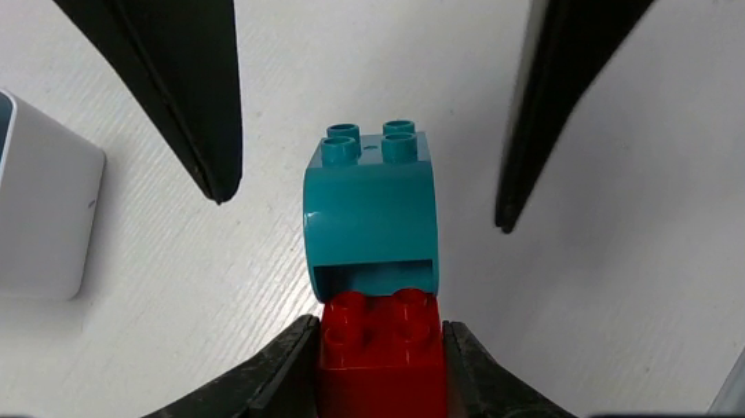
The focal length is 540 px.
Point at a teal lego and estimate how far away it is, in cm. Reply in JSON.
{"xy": [368, 184], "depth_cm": 13.2}
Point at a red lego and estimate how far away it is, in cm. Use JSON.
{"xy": [380, 377], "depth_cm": 12.7}
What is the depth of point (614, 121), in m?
0.296
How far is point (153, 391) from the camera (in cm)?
29.5
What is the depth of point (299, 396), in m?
0.116
